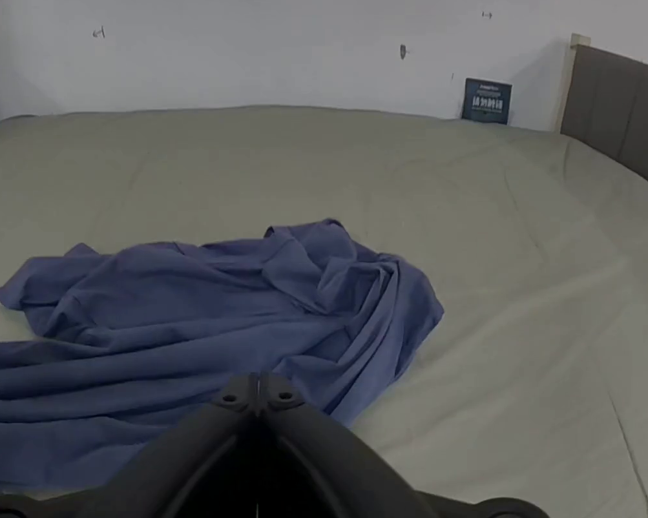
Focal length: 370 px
Next: the crumpled blue short-sleeved shirt at column 212, row 330 or point column 548, row 199, which is closer to the camera? Between point column 548, row 199 and the crumpled blue short-sleeved shirt at column 212, row 330, the nearer to the camera turns out to be the crumpled blue short-sleeved shirt at column 212, row 330.
the depth at point column 446, row 199 in cm? No need to be exact. In camera coordinates, point column 446, row 199 has a depth of 58 cm.
does point column 521, row 63 sit closer to the lens than point column 397, row 169 does
Return a boolean. False
